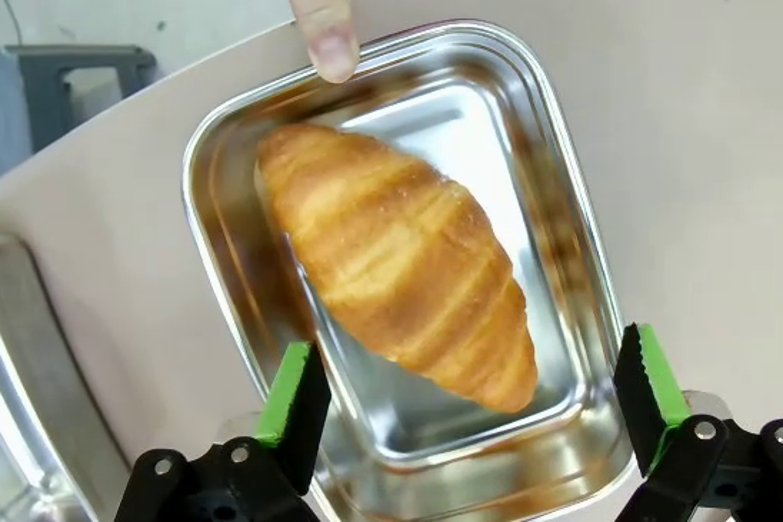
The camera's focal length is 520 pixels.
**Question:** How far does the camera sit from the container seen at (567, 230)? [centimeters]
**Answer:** 18.4

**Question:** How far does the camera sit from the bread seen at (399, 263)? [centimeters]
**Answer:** 17.5

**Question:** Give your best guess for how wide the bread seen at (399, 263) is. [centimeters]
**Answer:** 6.7

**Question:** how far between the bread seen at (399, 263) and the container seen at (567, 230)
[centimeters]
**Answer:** 6.2

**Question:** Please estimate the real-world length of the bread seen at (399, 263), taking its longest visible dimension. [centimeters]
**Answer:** 13.6

